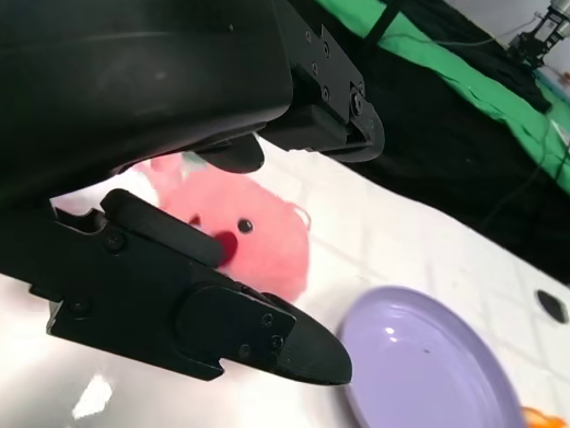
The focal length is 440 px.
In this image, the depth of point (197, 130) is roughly 7 centimeters.
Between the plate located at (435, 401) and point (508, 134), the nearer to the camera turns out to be the plate located at (435, 401).
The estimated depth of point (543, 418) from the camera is 42 centimeters.
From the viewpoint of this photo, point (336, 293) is 42 centimeters away.
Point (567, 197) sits 88 centimeters from the camera.
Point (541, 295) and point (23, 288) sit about 67 centimeters from each other.
